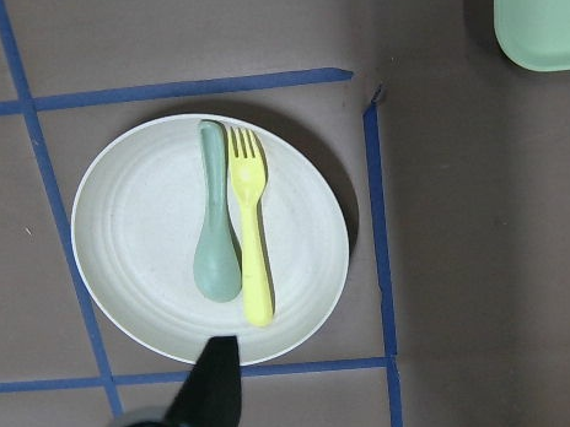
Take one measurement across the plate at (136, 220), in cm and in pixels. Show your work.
Physical span ≈ 21.2 cm
Edges: (71, 235), (347, 242)
Span in pixels = √((347 − 71)² + (242 − 235)²) = 276 px
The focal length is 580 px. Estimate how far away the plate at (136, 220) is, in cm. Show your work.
Depth = focal length × physical span / span in pixels = 580 × 21.2 / 276 = 44.6 cm
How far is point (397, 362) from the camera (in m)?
0.488
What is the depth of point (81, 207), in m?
0.439
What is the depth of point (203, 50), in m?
0.414
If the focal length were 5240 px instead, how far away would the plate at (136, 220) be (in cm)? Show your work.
Depth = focal length × physical span / span in pixels = 5240 × 21.2 / 276 = 402.5 cm
